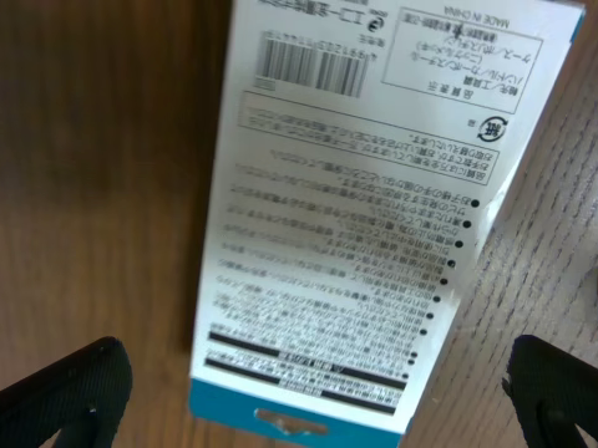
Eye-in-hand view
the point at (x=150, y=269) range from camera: 6.0 in
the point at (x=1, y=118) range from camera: 5.4 in
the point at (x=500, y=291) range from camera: 5.4 in
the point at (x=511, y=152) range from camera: 3.9 in
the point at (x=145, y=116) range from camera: 5.1 in
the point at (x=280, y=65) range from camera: 3.9 in
